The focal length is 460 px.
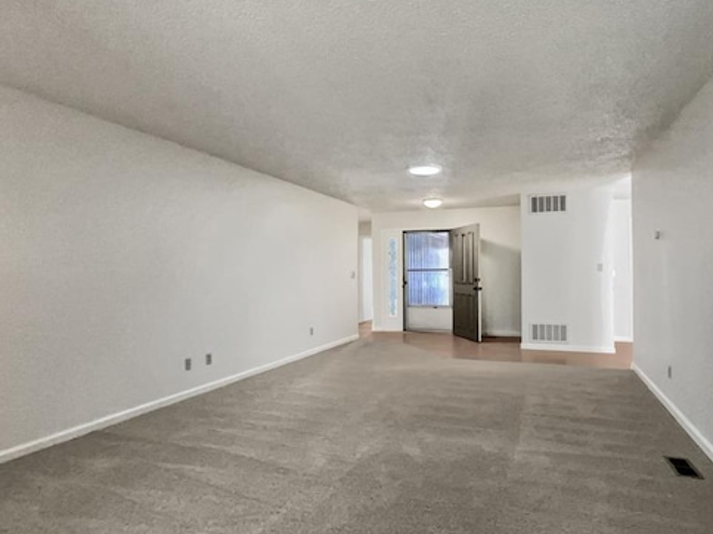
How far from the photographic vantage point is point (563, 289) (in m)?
6.85

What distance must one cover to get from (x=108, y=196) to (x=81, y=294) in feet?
2.48

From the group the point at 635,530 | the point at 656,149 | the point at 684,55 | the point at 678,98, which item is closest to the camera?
the point at 635,530

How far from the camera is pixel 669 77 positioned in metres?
2.74

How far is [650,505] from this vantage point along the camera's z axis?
2159 mm

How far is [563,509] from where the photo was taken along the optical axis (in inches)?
84.0

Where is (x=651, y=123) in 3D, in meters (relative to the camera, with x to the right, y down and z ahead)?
(2.29, -1.11, 3.61)

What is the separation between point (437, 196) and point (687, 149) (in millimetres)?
3996

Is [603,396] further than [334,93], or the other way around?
[603,396]

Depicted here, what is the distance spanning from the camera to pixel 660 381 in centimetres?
399

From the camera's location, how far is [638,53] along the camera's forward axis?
2455mm

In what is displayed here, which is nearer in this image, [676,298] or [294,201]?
[676,298]

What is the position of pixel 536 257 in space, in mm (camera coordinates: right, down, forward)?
(2733, -136, 7001)

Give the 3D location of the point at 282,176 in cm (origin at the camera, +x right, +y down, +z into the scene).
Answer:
(-88, -107, 559)

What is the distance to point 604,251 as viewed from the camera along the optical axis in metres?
6.65

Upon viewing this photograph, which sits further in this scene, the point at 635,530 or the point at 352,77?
the point at 352,77

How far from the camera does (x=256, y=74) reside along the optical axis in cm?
270

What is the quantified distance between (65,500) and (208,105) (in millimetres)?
2472

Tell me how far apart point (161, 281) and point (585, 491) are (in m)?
3.48

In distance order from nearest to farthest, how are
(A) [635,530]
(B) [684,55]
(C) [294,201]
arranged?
(A) [635,530]
(B) [684,55]
(C) [294,201]

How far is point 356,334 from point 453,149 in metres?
4.52

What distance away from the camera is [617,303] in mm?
7418

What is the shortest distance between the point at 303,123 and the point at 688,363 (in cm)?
325
